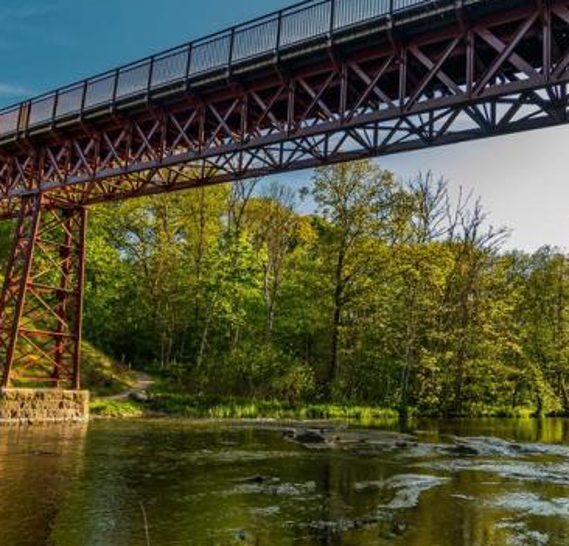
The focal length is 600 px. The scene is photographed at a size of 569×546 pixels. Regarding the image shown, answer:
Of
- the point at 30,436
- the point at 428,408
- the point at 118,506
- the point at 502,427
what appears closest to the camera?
the point at 118,506

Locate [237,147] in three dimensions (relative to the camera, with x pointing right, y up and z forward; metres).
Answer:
(-1.46, 3.87, 18.58)

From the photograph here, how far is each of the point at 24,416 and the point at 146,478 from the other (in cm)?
1192

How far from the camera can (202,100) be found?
19660 millimetres

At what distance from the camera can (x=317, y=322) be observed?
38291 millimetres

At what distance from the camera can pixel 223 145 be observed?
19023 mm

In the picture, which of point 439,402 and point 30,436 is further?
point 439,402

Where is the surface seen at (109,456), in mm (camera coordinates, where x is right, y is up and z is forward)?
(-4525, -4751, 15528)

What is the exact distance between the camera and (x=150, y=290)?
1629 inches

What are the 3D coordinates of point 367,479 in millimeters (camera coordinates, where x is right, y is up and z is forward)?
(1881, -4669, 13503)

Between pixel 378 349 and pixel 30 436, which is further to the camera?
pixel 378 349

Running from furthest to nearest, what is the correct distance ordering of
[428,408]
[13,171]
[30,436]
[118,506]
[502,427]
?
[428,408]
[502,427]
[13,171]
[30,436]
[118,506]

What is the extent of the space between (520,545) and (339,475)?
5.91m

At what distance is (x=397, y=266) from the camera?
1415 inches

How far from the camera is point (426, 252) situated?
3560cm

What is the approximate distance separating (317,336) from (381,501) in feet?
95.9

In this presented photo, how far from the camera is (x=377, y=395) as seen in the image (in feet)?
124

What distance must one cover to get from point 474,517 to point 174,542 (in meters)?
5.17

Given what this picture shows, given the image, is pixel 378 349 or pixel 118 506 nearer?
pixel 118 506

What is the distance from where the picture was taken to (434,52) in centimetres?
1549

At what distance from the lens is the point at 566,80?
1239 centimetres

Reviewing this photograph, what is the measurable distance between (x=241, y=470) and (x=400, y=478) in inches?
145

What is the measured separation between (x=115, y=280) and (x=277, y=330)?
1166 cm
